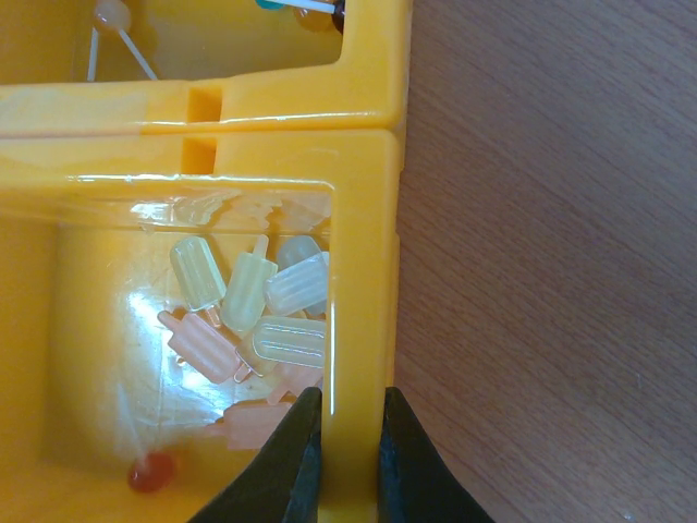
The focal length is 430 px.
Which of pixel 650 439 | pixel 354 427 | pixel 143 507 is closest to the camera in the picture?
pixel 354 427

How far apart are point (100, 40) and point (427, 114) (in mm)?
139

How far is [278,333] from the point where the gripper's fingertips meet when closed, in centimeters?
5.4

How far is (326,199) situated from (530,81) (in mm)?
99

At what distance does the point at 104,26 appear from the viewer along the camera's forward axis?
0.555 feet

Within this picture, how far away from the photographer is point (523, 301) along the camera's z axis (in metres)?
0.134

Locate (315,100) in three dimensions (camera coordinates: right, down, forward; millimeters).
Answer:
(-6, -27, 71)

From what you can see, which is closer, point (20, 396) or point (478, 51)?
point (478, 51)

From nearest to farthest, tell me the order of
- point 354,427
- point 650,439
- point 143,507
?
point 354,427 → point 650,439 → point 143,507

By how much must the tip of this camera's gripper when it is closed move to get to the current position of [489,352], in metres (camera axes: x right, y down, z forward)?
(0.044, -0.005, 0.040)

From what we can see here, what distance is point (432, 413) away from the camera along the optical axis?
13.9 centimetres

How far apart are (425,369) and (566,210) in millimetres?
67

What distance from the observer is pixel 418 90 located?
0.145 m

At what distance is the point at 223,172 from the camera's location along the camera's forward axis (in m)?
0.074

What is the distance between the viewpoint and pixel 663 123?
4.97 inches

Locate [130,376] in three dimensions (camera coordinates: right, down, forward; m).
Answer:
(-0.084, 0.045, 0.163)

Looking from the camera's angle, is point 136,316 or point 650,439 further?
point 136,316

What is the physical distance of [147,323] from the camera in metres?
0.162

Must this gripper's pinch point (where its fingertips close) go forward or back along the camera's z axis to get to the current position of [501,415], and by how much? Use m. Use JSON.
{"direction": "forward", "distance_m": 0.038}

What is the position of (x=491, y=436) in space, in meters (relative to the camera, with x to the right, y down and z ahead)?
(0.045, 0.055, 0.134)

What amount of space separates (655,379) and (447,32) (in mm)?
127

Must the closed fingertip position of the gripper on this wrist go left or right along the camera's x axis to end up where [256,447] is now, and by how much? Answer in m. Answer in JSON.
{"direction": "left", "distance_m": 0.033}

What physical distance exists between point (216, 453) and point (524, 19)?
182 mm

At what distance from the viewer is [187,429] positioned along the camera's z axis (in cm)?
15.6

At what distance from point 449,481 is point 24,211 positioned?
167 millimetres

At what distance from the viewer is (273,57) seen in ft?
0.514

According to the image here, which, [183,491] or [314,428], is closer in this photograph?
[314,428]
